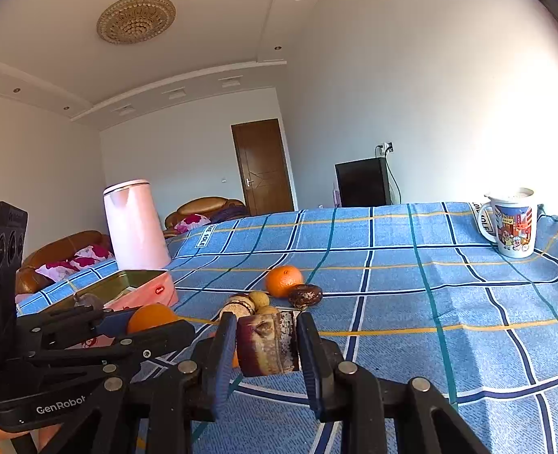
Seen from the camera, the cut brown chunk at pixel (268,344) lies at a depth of 10.5 cm.
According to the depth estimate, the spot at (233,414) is 12.8 cm from the camera.
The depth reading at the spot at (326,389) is 6.6 cm.
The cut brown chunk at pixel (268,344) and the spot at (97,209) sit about 460.2 cm from each other.
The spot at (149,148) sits 400.1 cm from the camera.
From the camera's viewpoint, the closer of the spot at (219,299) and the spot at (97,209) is the spot at (219,299).
